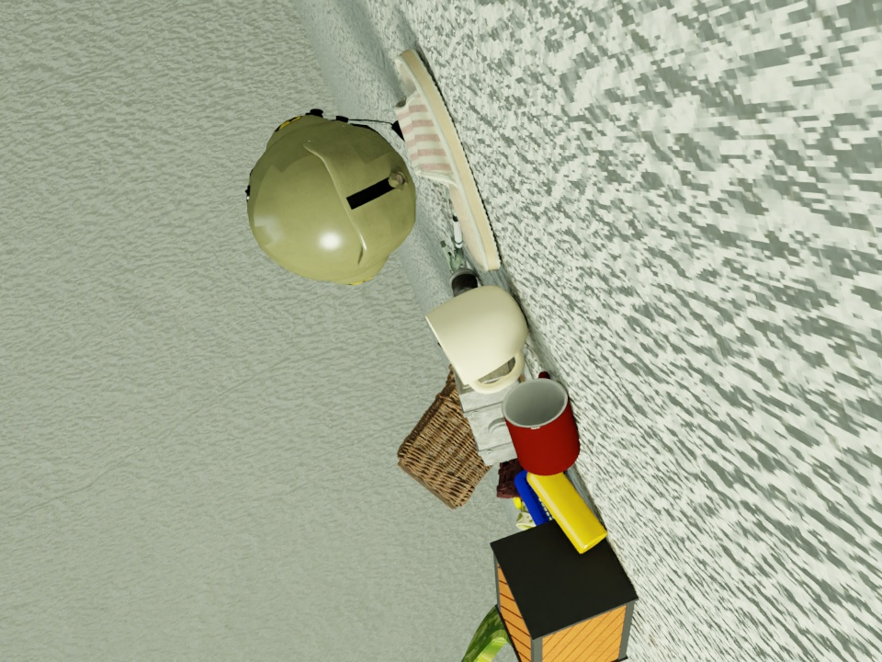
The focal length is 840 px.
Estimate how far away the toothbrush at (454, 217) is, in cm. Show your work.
Opposite edges: (452, 187), (459, 249)
Physical span parallel to the image plane ≈ 8.4 cm
Span in pixels = √((459 - 452)² + (249 - 187)²) = 62 px
Distance from the camera = focal length × physical span / span in pixels = 840 × 8.4 / 62 = 113.8 cm
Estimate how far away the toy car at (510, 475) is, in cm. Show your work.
Opposite edges: (512, 459), (508, 498)
Physical span parallel to the image plane ≈ 6.4 cm
Span in pixels = √((512 - 508)² + (498 - 459)²) = 39 px
Distance from the camera = focal length × physical span / span in pixels = 840 × 6.4 / 39 = 137.8 cm
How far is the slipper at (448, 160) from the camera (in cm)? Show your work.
Opposite edges: (400, 54), (480, 270)
Physical span parallel to the image plane ≈ 26.0 cm
Span in pixels = √((480 - 400)² + (270 - 54)²) = 230 px
Distance from the camera = focal length × physical span / span in pixels = 840 × 26.0 / 230 = 95.0 cm
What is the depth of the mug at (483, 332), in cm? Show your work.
Opposite edges: (458, 294), (509, 386)
Physical span parallel to the image plane ≈ 12.1 cm
Span in pixels = √((509 - 458)² + (386 - 294)²) = 105 px
Distance from the camera = focal length × physical span / span in pixels = 840 × 12.1 / 105 = 96.8 cm
